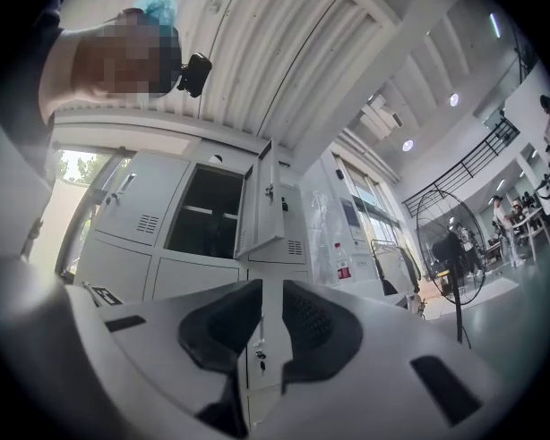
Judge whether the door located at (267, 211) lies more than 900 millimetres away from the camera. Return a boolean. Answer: False
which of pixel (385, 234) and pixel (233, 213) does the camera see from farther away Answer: Pixel (385, 234).
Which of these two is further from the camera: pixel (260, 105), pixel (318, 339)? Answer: Pixel (260, 105).
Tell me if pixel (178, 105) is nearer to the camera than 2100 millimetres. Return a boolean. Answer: True
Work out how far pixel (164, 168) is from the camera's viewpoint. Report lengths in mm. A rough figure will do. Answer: 478 millimetres.
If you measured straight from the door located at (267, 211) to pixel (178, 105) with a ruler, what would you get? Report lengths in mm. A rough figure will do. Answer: 1720 millimetres.
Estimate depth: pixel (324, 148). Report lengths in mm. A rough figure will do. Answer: 1360 millimetres.
